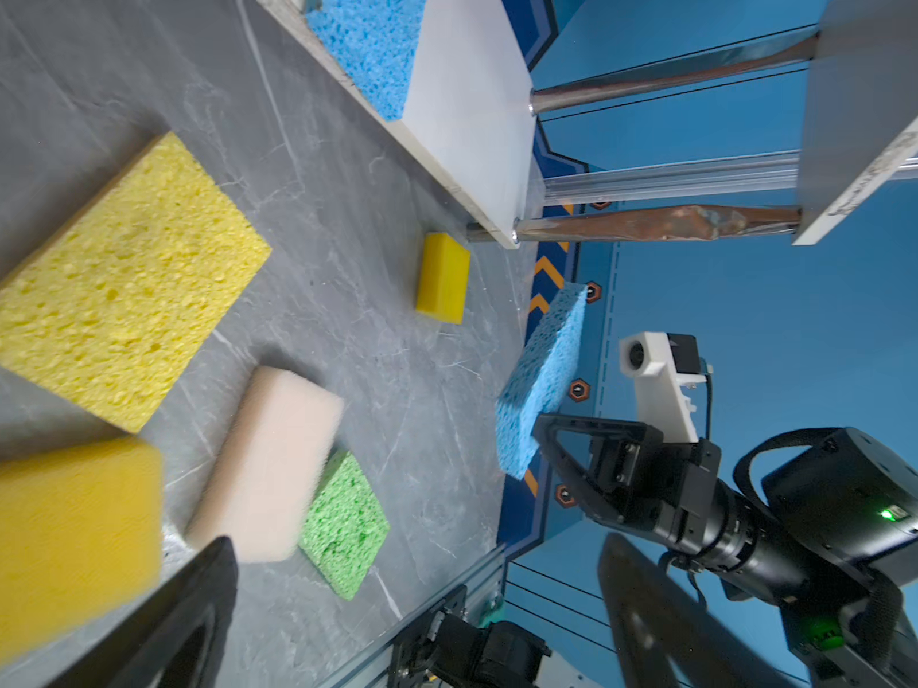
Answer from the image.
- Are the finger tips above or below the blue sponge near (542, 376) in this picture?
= below
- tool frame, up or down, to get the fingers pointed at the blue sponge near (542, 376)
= down
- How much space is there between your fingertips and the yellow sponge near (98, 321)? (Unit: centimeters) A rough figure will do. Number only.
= 17
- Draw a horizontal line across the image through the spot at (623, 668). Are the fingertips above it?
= yes
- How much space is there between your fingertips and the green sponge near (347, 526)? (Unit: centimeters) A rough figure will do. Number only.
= 27
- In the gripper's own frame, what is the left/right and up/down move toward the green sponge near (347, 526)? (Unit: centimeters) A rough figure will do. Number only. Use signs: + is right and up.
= (-6, -20)
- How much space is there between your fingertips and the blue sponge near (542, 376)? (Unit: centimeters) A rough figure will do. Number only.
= 19
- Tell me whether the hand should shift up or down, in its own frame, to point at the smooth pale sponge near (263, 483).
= down
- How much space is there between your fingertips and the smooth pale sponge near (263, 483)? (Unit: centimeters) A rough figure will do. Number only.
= 19
